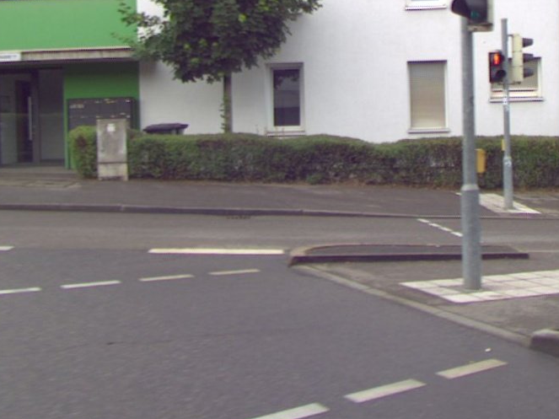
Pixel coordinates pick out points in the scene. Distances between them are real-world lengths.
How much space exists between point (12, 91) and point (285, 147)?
8.45 meters

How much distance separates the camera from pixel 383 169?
57.0 feet

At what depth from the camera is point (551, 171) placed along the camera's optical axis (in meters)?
17.7

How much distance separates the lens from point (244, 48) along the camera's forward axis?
17.4 metres

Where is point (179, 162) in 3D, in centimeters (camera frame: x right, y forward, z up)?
(-203, 1703, 93)

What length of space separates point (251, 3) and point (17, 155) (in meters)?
8.39

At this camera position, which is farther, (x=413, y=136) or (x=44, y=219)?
(x=413, y=136)

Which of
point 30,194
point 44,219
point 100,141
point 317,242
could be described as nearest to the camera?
point 317,242

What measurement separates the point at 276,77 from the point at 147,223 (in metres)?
10.7

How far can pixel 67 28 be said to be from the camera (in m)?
19.6

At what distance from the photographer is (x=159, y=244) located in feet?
31.5

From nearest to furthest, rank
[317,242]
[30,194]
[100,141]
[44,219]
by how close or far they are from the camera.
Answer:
[317,242] < [44,219] < [30,194] < [100,141]

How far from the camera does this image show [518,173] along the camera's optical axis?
18410mm

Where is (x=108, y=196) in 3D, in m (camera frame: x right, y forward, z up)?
(-2.94, 14.57, 0.22)

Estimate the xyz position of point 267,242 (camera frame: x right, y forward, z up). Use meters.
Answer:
(-0.13, 9.82, -0.36)

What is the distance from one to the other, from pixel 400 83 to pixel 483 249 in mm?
10398

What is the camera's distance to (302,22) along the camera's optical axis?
61.8ft

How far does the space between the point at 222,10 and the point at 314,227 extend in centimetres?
631

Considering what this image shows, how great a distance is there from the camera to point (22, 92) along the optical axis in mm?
22469

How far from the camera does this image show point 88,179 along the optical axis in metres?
17.2

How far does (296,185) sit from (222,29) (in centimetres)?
337

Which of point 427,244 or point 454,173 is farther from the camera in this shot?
point 454,173

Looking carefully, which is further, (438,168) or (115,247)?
(438,168)
